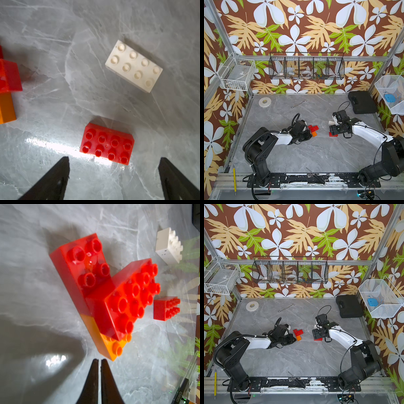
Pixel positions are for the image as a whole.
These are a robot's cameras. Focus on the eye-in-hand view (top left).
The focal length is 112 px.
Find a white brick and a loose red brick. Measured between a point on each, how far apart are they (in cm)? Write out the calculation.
White brick: at (133, 66), depth: about 13.5 cm
Loose red brick: at (107, 143), depth: about 14.0 cm
Gap in the image plane: about 9.4 cm
Depth gap = 14.0 - 13.5 = 0.5 cm
Distance = sqrt(gap in the image plane^2 + depth gap^2) = sqrt(9.4^2 + 0.5^2) = 9.4 cm
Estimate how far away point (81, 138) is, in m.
0.16
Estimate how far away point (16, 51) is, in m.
0.15
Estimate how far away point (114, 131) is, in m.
0.15
